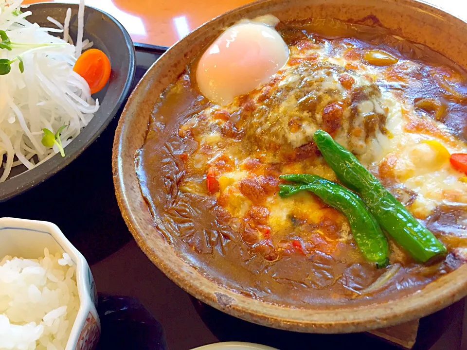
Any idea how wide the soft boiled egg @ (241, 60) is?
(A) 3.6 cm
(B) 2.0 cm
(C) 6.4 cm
(A)
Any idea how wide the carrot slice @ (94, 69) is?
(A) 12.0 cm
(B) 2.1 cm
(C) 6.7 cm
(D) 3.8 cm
(B)
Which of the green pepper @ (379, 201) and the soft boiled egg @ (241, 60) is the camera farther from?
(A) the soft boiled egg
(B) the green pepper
(A)
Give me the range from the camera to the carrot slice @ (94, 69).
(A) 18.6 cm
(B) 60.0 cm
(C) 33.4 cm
(C)
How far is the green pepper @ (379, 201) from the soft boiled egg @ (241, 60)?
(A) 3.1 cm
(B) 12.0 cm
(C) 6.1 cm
(B)
